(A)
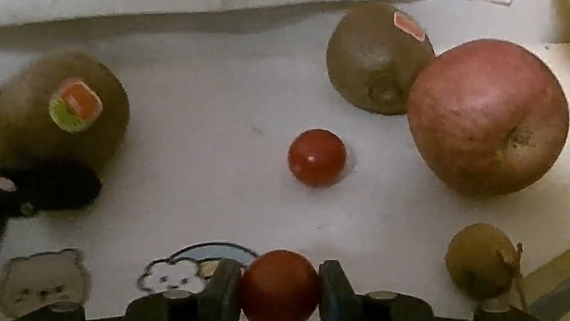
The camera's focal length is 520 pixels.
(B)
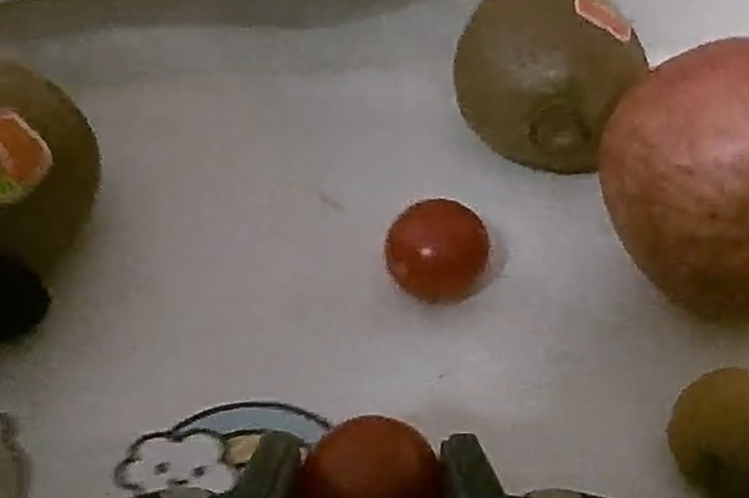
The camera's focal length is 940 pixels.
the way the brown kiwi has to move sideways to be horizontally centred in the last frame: left.
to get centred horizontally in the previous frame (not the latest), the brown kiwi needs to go left.
